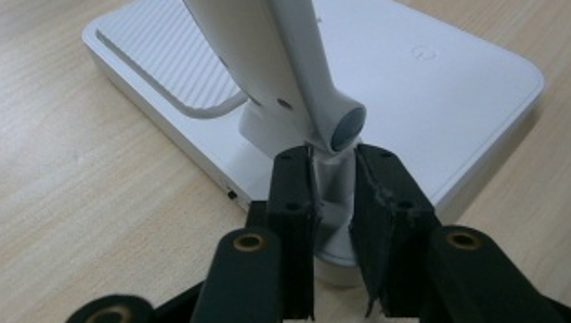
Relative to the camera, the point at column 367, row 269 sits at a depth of 3.4 inches.
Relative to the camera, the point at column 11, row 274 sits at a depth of 5.2 inches.
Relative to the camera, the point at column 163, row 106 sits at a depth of 5.7 inches.
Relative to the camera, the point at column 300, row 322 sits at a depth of 4.5 inches.
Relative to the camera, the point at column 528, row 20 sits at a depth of 7.5 inches.
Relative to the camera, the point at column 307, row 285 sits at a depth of 3.1 inches.
